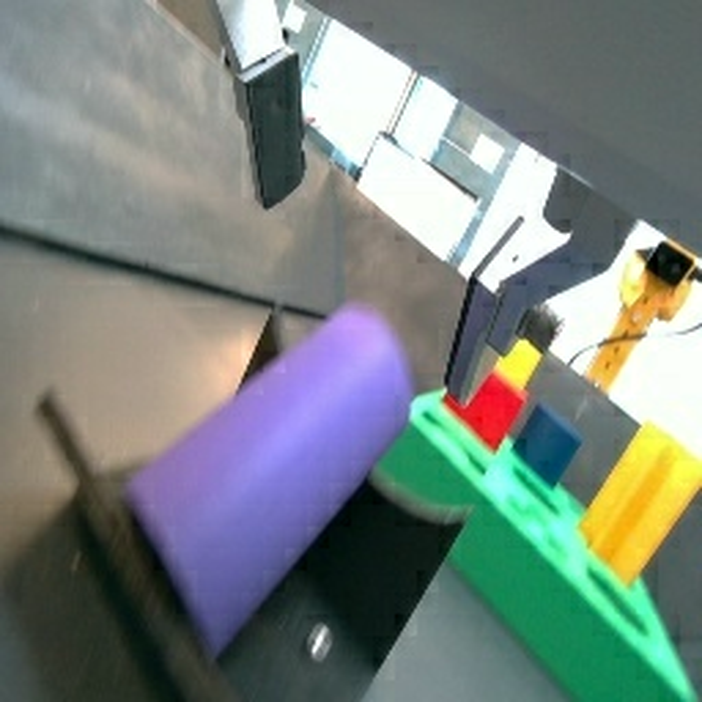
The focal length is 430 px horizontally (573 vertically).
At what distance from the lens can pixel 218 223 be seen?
440mm

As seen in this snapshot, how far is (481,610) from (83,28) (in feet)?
1.467

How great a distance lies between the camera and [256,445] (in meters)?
0.133

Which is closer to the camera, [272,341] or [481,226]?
[272,341]

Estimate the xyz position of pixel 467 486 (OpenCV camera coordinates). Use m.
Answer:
(0.091, 0.075, 0.314)

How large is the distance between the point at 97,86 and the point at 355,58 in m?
3.356

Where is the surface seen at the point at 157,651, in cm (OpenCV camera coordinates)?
(-6.3, 7.7, 14.5)

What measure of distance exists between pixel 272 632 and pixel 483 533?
19.1 cm

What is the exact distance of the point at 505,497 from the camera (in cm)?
32.8

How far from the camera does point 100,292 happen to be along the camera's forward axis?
0.294m

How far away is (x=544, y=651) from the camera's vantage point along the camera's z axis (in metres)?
0.290

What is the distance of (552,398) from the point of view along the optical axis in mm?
555

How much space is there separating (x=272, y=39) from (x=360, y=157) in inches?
129.28

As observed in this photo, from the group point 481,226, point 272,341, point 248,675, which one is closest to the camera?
point 248,675

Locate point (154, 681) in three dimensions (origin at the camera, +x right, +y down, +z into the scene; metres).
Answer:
(-0.061, 0.081, 0.138)

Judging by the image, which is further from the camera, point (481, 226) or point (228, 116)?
point (481, 226)

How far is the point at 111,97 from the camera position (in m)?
0.348

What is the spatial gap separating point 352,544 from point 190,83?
1.307 ft

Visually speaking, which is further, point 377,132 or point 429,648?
point 377,132

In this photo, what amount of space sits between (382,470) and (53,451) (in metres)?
0.227

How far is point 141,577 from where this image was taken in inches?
4.60

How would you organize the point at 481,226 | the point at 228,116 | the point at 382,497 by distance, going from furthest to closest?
the point at 481,226 > the point at 228,116 > the point at 382,497

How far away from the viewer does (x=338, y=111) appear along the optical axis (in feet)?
10.943
